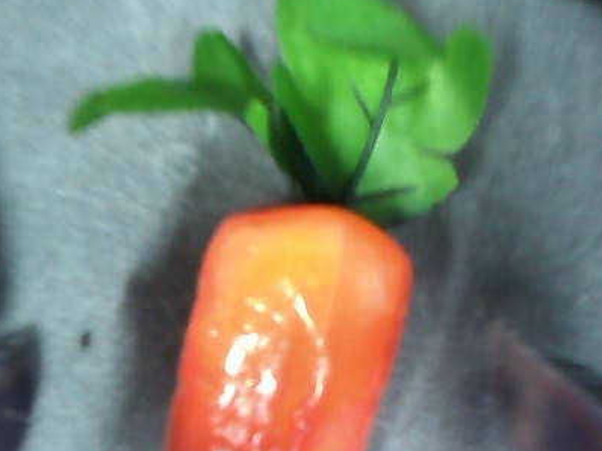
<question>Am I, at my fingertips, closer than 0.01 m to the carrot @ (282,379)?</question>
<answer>no</answer>
